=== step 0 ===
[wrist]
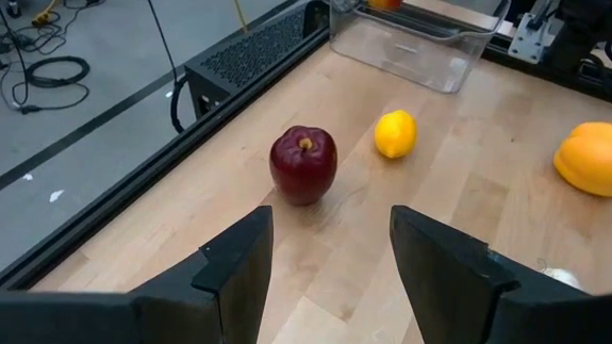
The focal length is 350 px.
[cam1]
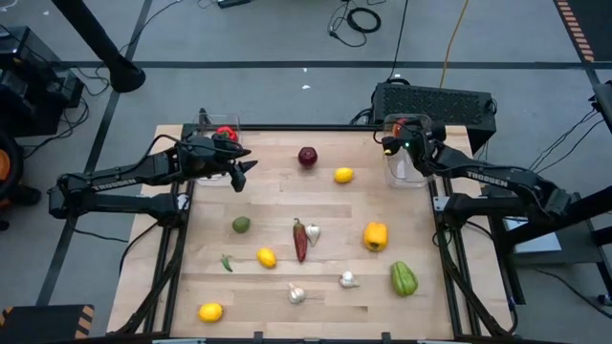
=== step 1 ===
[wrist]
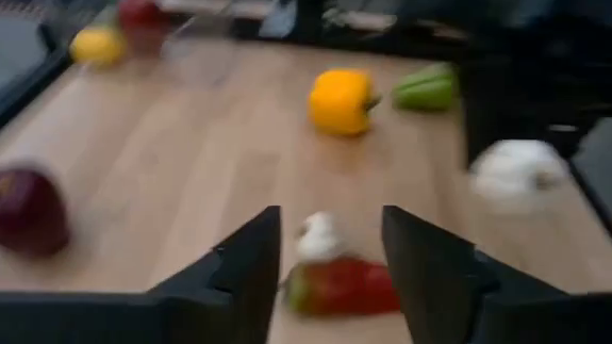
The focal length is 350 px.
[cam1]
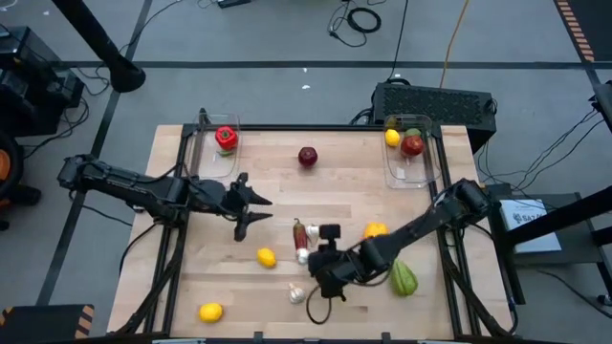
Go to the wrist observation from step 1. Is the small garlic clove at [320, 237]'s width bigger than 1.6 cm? yep
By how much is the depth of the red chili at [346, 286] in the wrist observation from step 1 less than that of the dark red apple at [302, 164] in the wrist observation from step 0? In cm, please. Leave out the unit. 4.8
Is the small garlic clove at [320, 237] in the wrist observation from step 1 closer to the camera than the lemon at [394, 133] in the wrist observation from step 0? yep
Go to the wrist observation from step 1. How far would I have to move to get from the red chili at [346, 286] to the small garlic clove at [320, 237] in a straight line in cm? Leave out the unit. 4.6
